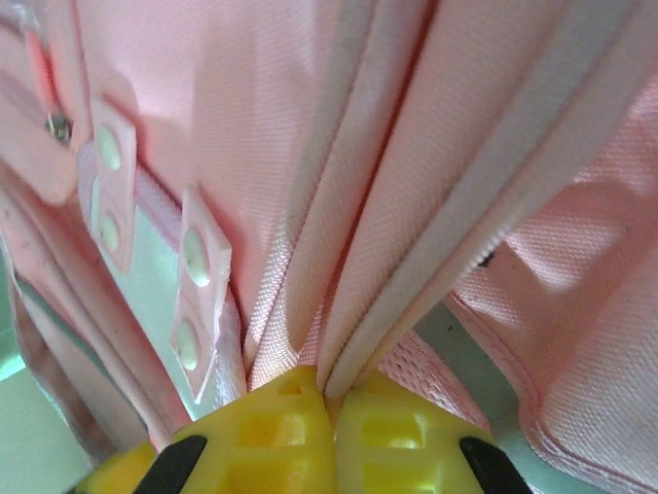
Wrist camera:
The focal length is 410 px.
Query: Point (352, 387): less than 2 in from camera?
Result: No
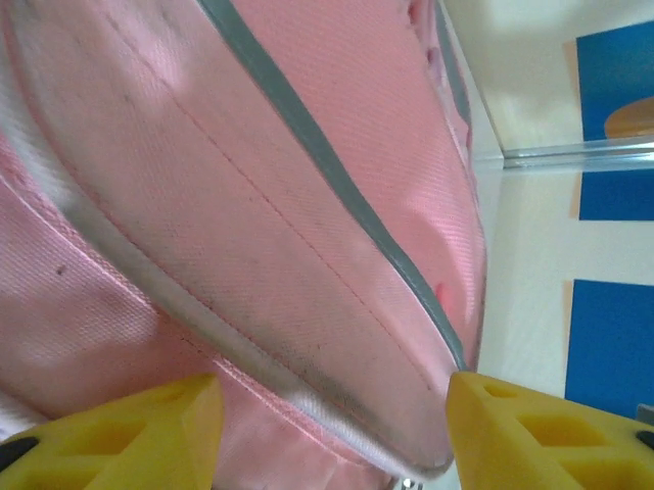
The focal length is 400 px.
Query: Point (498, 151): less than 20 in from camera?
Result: No
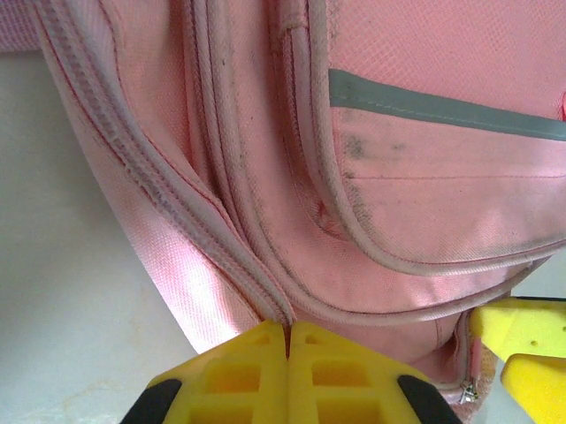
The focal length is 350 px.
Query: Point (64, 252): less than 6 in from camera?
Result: Yes
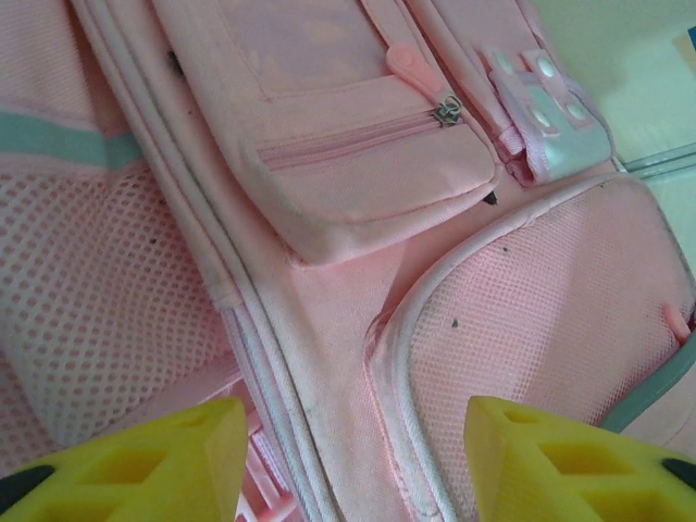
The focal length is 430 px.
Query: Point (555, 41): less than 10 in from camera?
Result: No
